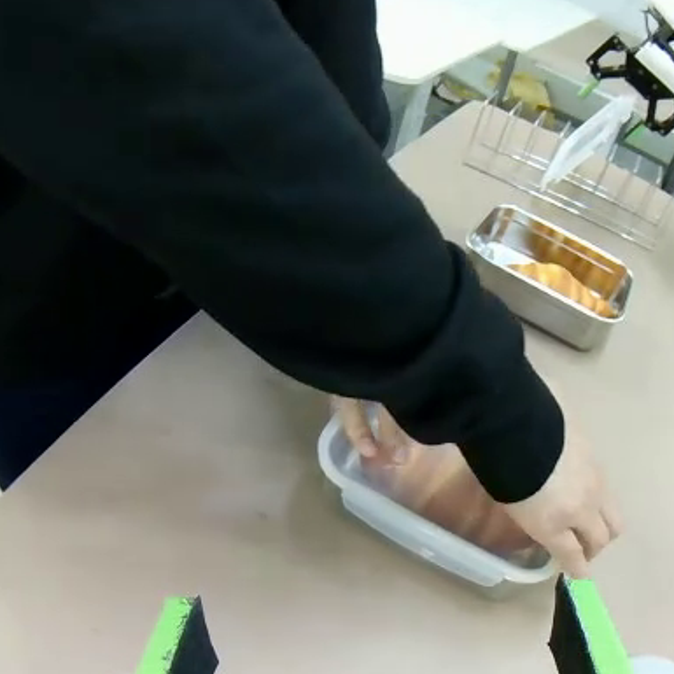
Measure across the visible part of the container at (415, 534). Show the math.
Physical span ≈ 17.2 cm
Edge pixels: (319, 451), (526, 586)
Span in the image = √((526 − 319)² + (586 − 451)²) = 247 px
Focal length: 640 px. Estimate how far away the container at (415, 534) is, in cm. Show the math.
Depth = focal length × physical span ÷ span in the image = 640 × 17.2 ÷ 247 = 44.6 cm
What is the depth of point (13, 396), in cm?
50.8
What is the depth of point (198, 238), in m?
0.265
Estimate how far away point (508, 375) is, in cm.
34.4
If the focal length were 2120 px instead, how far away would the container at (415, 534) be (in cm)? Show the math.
Depth = focal length × physical span ÷ span in the image = 2120 × 17.2 ÷ 247 = 147.6 cm
